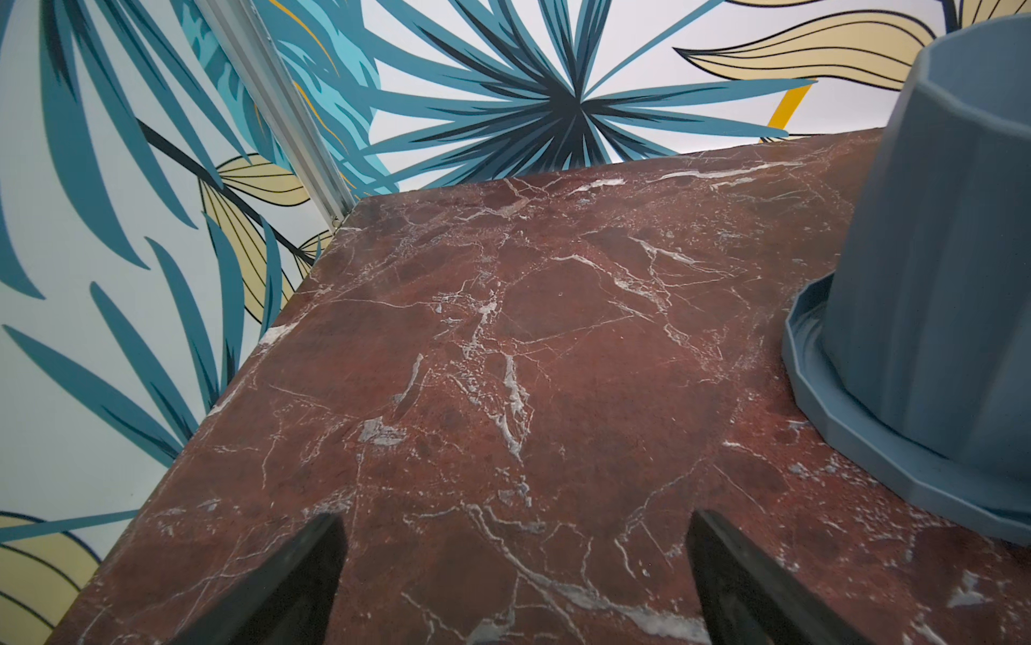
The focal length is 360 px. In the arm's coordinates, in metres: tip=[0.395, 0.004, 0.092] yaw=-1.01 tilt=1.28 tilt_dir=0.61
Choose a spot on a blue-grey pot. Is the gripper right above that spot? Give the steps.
Blue-grey pot: at (943, 223)
Where the gripper would land: (543, 598)
Error right in the picture ~ 0.135 m
Error up in the picture ~ 0.064 m
Picture right, in the arm's axes = (cos(yaw), sin(yaw)) = (cos(-1.01), sin(-1.01)) = (0.532, -0.847)
Picture up, in the arm's axes = (-sin(yaw), cos(yaw)) = (0.847, 0.532)
Move = error right * picture right + error up * picture up = 0.135 * (0.532, -0.847) + 0.064 * (0.847, 0.532) = (0.126, -0.080) m
New position = tip + move = (0.395, 0.004) + (0.126, -0.080) = (0.521, -0.076) m
Length of the move = sqrt(0.126**2 + (-0.080)**2) = 0.149 m
Lined up (within 0.02 m)? 0.149 >= 0.02, so no
